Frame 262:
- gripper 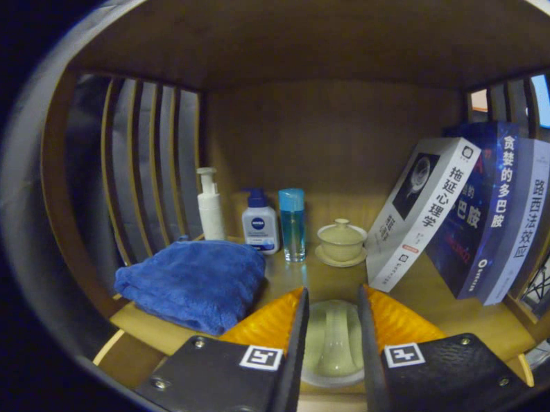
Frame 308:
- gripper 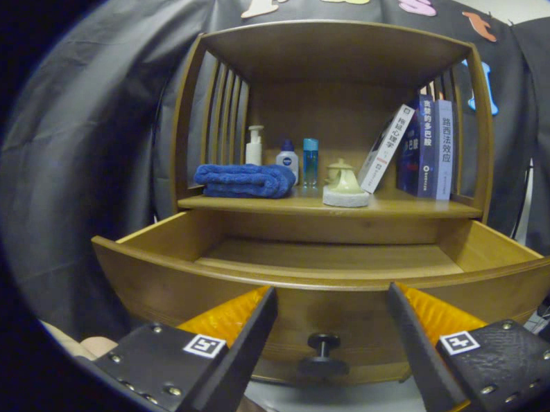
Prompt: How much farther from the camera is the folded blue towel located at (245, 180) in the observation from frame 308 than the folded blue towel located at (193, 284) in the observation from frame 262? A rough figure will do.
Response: 15 centimeters

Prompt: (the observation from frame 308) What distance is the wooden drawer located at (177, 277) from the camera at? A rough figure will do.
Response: 16 centimeters

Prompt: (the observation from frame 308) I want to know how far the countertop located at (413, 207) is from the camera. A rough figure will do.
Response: 31 centimeters

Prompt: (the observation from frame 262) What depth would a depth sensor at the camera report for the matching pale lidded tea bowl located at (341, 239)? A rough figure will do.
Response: 32 centimeters

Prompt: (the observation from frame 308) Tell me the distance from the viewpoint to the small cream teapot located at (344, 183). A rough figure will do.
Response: 32 centimeters

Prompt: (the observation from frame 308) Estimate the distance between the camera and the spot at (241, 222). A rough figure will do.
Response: 49 centimeters

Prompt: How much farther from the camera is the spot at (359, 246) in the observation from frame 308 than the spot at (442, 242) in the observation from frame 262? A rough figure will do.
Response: 15 centimeters

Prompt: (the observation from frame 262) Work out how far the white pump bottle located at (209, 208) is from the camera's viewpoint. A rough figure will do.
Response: 40 centimeters

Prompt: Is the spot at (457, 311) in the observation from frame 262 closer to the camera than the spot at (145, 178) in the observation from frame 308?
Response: Yes

